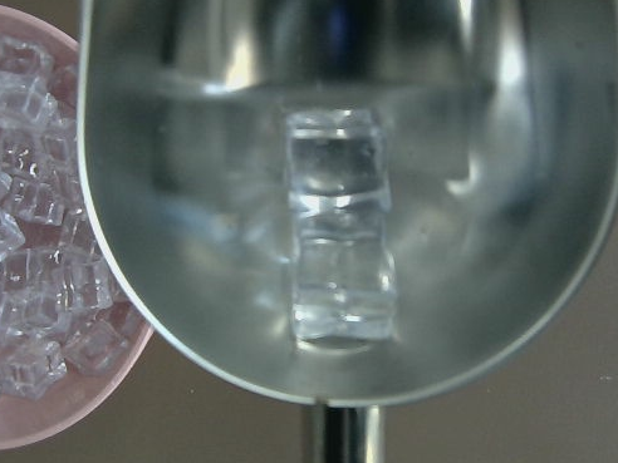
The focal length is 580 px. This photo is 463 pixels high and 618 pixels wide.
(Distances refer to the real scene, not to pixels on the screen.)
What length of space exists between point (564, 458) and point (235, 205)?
266 mm

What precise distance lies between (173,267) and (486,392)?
23.8 cm

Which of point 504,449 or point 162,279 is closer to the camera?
point 162,279

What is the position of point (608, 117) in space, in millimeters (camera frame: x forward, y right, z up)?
(143, 73, 28)

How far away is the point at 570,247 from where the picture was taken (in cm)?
13.9

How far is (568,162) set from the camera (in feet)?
0.48

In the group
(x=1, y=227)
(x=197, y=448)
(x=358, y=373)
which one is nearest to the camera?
(x=358, y=373)

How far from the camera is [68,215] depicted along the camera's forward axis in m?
0.28

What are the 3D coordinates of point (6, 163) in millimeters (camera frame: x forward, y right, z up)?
(280, -149, 33)

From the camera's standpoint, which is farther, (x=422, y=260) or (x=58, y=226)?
(x=58, y=226)

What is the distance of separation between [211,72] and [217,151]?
2.0 cm

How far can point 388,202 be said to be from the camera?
0.14 metres

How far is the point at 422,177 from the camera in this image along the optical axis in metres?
0.14

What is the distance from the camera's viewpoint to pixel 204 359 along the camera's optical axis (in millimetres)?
122

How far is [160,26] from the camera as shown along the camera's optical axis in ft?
0.46

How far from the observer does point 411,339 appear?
0.429ft

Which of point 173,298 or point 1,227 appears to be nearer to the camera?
point 173,298

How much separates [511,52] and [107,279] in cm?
21.4

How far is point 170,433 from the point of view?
34.8 cm

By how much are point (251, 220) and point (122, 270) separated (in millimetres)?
33

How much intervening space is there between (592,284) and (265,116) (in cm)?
23.6

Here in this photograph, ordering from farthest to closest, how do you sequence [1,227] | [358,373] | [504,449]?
[504,449] → [1,227] → [358,373]

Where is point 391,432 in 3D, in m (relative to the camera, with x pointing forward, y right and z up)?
(0.330, 0.046, -0.112)
